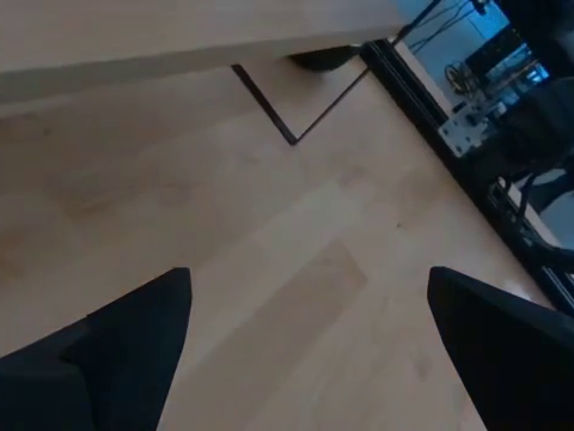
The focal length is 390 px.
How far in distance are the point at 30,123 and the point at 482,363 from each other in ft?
0.878

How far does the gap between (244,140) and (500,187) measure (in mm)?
410

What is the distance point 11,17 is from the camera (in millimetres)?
92

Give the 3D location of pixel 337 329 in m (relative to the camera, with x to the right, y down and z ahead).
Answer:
(0.039, 0.089, 0.301)

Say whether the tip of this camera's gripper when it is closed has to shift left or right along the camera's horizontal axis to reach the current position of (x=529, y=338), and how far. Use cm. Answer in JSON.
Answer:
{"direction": "right", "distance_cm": 3.7}

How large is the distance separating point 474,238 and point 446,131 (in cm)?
16.2

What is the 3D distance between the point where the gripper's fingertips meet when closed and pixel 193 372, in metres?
0.148

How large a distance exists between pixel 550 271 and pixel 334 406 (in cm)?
43.2

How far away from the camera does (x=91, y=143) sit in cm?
25.4

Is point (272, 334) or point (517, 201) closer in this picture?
point (272, 334)

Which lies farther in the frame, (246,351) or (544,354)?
(246,351)

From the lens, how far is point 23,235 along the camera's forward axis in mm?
204

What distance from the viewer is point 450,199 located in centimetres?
51.2

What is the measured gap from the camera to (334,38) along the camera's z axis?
202 mm

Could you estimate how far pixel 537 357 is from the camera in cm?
6.9

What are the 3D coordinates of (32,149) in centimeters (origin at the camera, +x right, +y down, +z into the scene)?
(-15.4, -4.0, 22.9)

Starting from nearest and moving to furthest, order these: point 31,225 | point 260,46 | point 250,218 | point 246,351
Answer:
point 260,46 → point 31,225 → point 246,351 → point 250,218

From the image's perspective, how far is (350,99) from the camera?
486 mm

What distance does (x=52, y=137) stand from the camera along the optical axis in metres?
0.239

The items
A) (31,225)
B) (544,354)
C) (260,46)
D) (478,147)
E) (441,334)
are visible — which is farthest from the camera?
(478,147)

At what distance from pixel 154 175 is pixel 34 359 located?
0.226m

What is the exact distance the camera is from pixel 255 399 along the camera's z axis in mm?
237

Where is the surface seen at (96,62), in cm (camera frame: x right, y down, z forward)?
(-5.1, -4.1, 10.1)

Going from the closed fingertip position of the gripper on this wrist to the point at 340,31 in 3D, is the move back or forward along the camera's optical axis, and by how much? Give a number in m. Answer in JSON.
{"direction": "forward", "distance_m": 0.092}

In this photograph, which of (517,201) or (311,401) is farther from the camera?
(517,201)

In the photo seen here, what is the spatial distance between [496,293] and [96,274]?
20.4 cm

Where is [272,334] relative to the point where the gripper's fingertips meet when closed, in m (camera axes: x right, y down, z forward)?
(-0.017, 0.062, 0.157)
